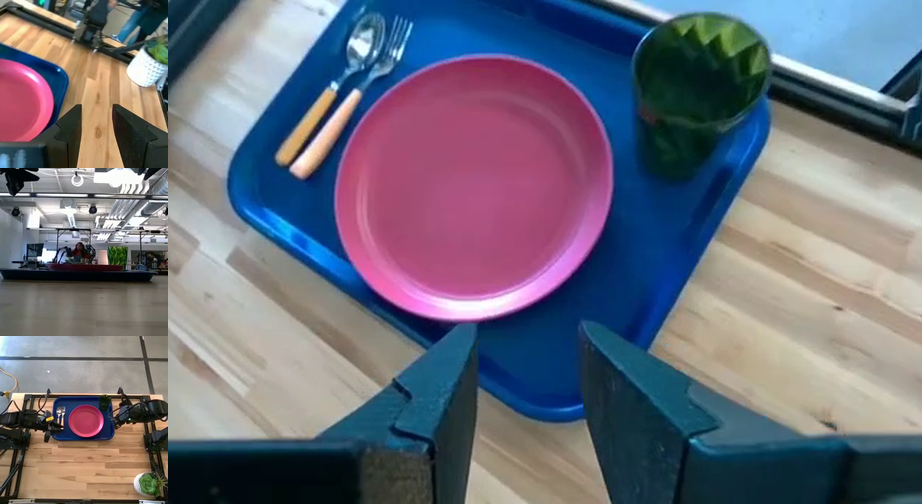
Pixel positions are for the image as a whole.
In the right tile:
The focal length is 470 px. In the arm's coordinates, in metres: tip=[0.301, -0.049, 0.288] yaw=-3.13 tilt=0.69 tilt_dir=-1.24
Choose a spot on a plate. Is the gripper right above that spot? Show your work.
Plate: pixel (472, 182)
Where the gripper would land: (591, 383)
Gap right in the picture ≈ -0.099 m
Gap up in the picture ≈ 0.182 m
Picture right, in the arm's axes = (cos(yaw), sin(yaw)) = (cos(-3.13), sin(-3.13)) = (-1.000, -0.012)
Picture up, in the arm's axes = (-sin(yaw), cos(yaw)) = (0.012, -1.000)
Move = gap right · picture right + gap up · picture up = -0.099 · (-1.000, -0.012) + 0.182 · (0.012, -1.000) = (0.101, -0.181) m
Goal = tip + move = (0.301, -0.049) + (0.101, -0.181) = (0.402, -0.230) m
Distance to move = √(0.101² + (-0.181)²) = 0.207 m
Lined up (within 0.02 m)? 0.207 ≥ 0.02, so no
